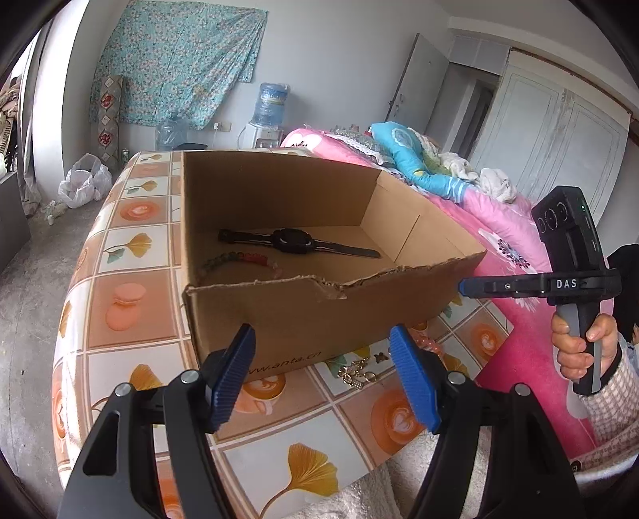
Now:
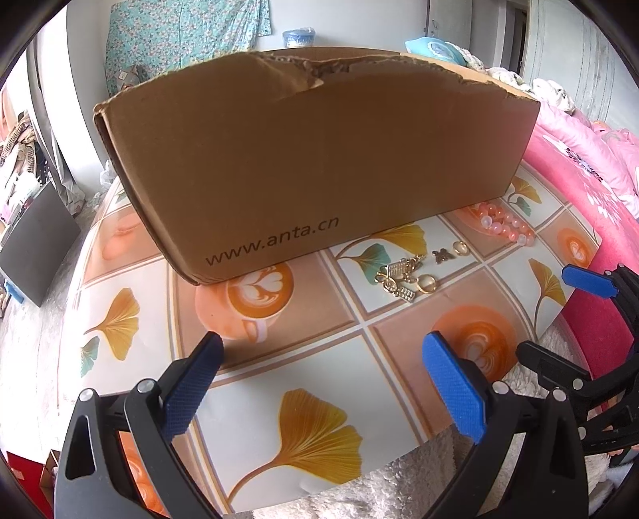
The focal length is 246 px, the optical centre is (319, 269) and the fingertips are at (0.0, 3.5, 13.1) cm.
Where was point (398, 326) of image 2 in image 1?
[353, 404]
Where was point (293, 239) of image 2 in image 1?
[289, 364]
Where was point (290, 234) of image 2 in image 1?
[289, 362]
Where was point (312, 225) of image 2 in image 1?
[303, 356]
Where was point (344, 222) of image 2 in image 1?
[323, 352]
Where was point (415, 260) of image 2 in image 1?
[362, 362]
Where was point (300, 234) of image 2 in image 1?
[295, 361]
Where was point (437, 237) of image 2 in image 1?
[378, 345]
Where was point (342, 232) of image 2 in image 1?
[321, 357]
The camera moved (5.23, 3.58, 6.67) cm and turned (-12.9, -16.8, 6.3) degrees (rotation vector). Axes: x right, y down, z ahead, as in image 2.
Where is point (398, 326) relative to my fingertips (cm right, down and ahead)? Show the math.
Match in image 1: (353, 404)
Lens distortion: too large to triangulate
Depth: about 12.1 cm
Right of the camera: about 4.1 cm
Down from the camera: about 3.0 cm
Offset = (right, down, depth) - fingertips = (4.1, 3.0, 12.1) - (0.0, 3.5, 13.1) = (4.1, -0.5, -1.0) cm
Is that point where the fingertips would close? maybe
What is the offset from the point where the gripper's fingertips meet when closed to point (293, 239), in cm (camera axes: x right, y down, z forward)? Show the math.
Match in image 1: (289, 364)
Lens distortion: small
Corrected for the turn = (289, 364) rotated by (12.9, 16.8, -6.3) degrees = (369, 304)
Shift in x = 369 - 293 = 76 px
Pixels from centre = 369 - 319 = 50 px
Depth = (focal length * move right - pixels from centre * move ahead) / shift = (246 * 5.23 - 50 * 6.67) / 76 = (1286.58 - 333.5) / 76 = 953.08 / 76 = 12.5 cm
Right of the camera = (x - centre x) * depth / focal length = (293 - 319) * 12.5 / 246 = -1.3 cm
Down from the camera = (y - centre y) * depth / focal length = (239 - 269) * 12.5 / 246 = -1.5 cm
Offset = (right, down, depth) - fingertips = (-1.3, -1.5, 12.5) - (0.0, 3.5, 13.1) = (-1.3, -5.0, -0.6) cm
Is that point where the fingertips would close? no
